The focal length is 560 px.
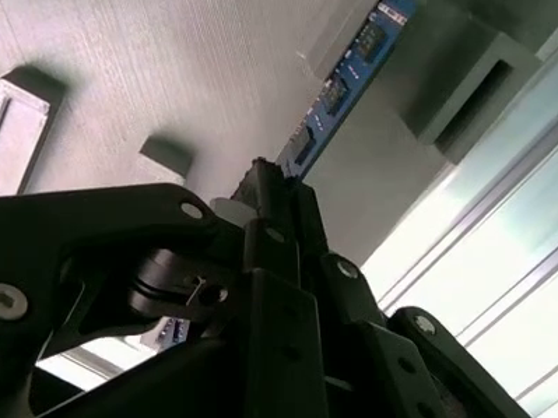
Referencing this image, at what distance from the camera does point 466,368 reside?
11.5 centimetres

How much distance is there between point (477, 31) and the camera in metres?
0.165

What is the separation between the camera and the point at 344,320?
0.365ft

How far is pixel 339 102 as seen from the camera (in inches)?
6.07

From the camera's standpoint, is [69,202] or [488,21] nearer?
[69,202]

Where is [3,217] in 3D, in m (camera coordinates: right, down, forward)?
(-0.044, 0.001, 0.085)

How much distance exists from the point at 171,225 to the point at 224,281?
0.67 inches

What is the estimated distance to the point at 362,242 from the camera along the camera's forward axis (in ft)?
0.667

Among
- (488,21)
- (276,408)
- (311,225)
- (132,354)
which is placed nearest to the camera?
(276,408)

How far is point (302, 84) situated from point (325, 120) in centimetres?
2.3

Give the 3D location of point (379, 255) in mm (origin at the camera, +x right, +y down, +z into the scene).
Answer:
(38, 18, 212)

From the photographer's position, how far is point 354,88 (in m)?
0.152

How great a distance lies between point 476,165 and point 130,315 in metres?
0.136

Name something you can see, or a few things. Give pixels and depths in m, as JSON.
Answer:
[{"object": "grey holder tray", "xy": [11, 136], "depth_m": 0.173}]

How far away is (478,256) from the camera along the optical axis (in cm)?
21.3

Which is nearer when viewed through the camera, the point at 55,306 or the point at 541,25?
the point at 55,306

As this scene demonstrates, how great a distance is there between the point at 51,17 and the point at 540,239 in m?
0.184

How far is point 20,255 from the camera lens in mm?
80
